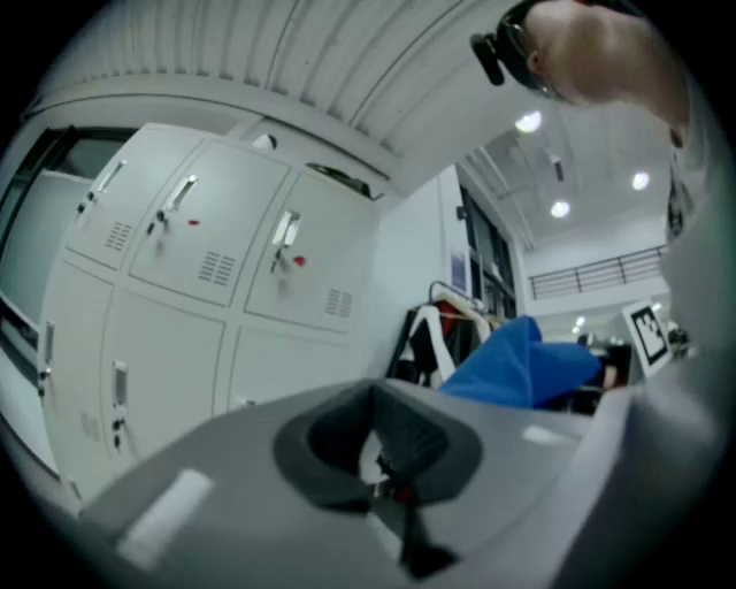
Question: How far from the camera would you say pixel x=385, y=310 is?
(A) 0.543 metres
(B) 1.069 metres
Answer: (B)

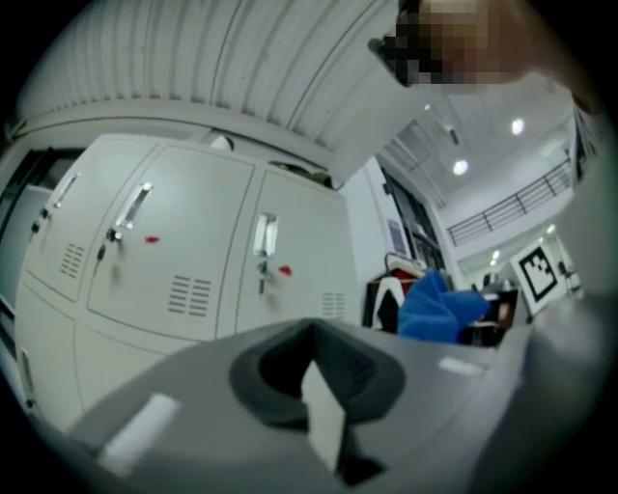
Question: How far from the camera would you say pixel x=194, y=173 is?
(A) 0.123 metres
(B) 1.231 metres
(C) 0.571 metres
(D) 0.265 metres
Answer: (D)

